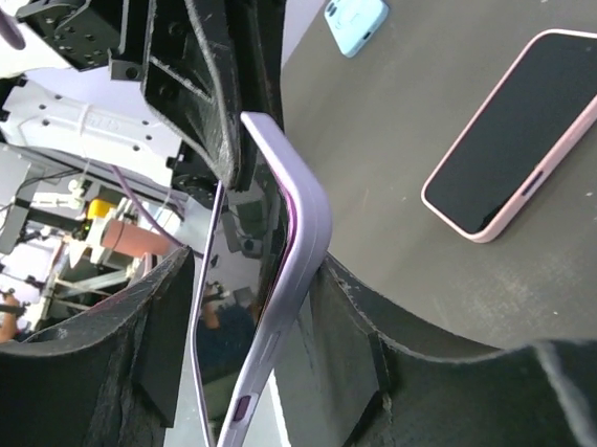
the pink case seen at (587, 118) offset left or right of the jaws (metres; positive means right): +0.201
distance from fingertips to the phone seen at (539, 108) (metres): 0.241
range to the pink case (metres): 0.245
